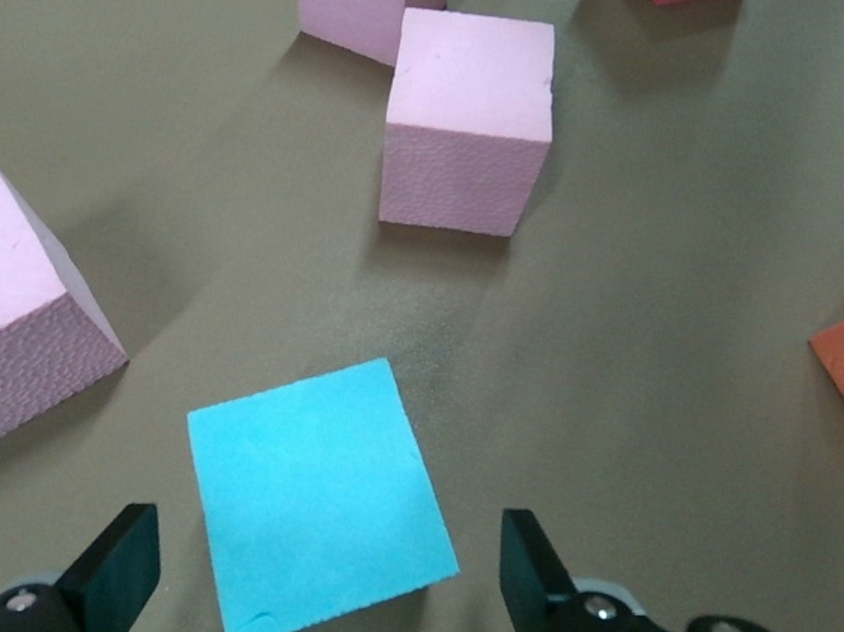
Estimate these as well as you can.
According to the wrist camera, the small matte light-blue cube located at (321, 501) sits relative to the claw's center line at 17 mm up.
